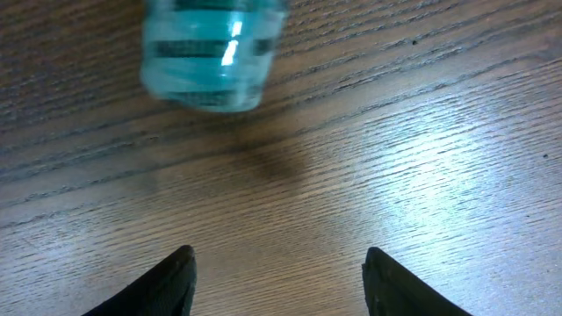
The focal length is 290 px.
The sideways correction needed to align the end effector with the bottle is 1.8 cm to the left.
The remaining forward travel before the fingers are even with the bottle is 1.0 cm.
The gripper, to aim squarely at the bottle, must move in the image up.
